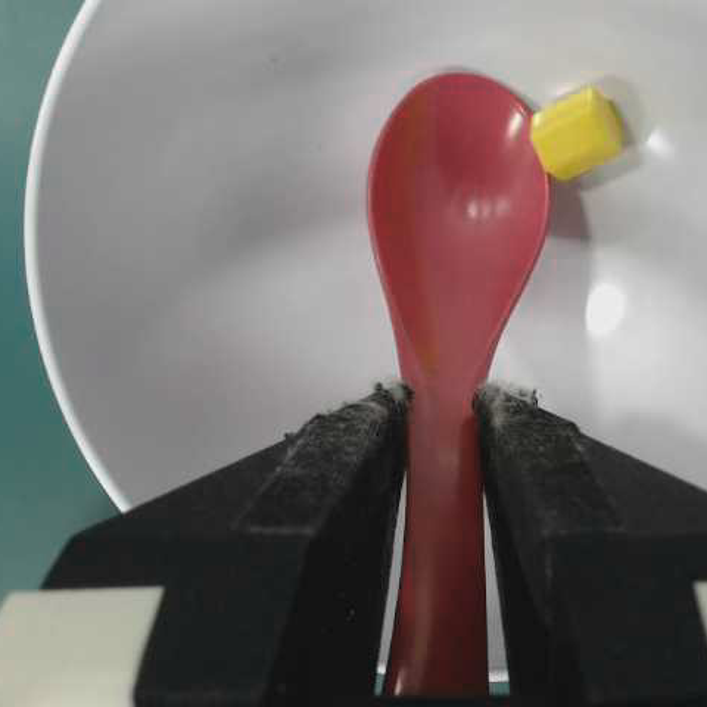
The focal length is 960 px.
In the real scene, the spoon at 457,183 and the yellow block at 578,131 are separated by 0.025 meters, point to point.
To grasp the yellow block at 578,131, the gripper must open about 0.017 meters.
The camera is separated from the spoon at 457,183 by 0.188 meters.
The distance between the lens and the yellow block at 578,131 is 0.184 meters.
